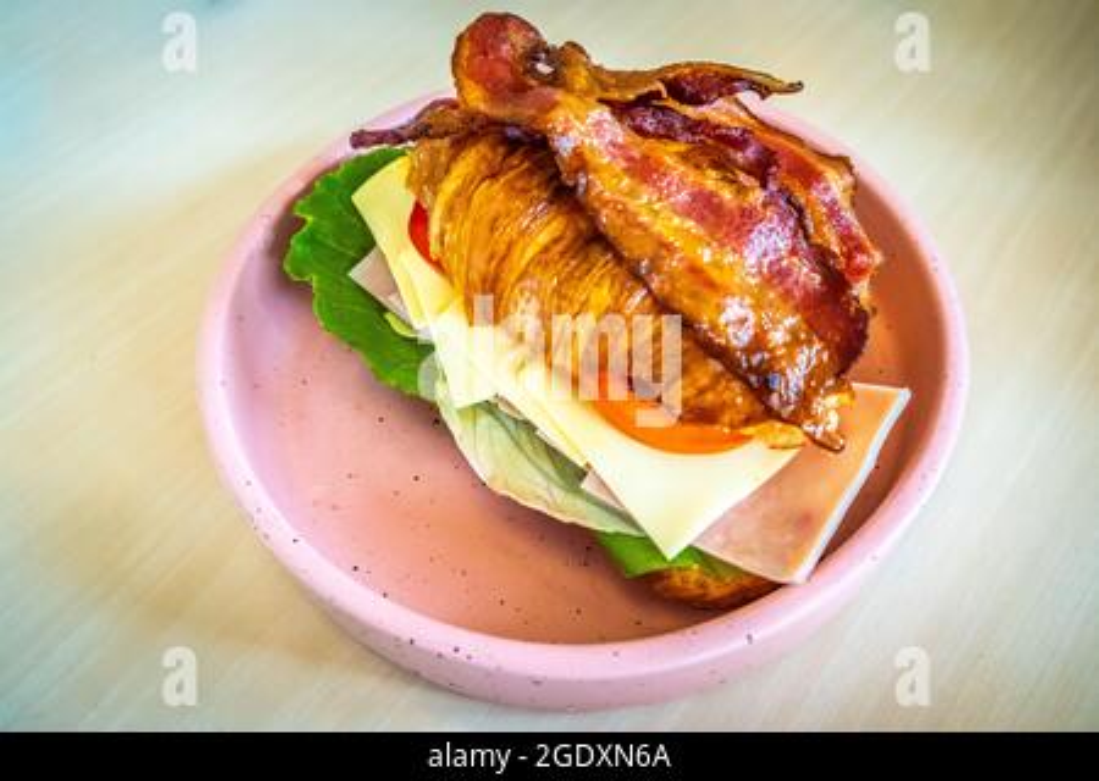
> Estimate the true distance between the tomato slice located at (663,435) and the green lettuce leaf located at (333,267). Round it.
11cm.
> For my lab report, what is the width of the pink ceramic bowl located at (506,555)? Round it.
18cm.
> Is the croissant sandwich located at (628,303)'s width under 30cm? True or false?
True.
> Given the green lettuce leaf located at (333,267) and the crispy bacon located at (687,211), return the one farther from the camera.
The green lettuce leaf.
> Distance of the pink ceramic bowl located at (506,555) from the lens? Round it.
42cm.
